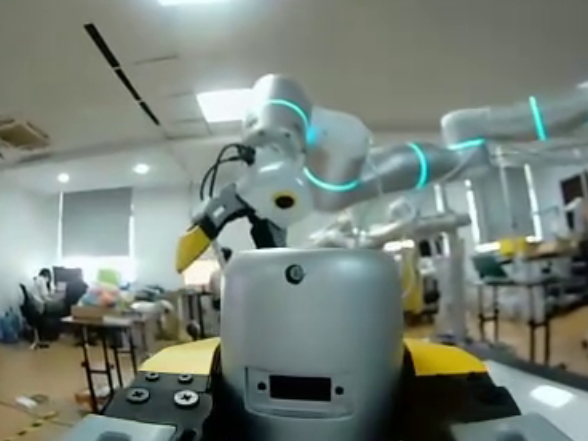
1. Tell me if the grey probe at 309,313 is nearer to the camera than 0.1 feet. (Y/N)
N
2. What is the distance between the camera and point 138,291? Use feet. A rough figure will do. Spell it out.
fifteen feet
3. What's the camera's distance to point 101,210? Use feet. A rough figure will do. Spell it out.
fifteen feet
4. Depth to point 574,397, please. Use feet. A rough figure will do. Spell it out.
one foot
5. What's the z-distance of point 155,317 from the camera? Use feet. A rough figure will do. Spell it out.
eight feet
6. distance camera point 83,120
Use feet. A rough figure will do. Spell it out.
ten feet
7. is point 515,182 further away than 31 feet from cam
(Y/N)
N
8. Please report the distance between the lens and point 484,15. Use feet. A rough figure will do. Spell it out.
six feet
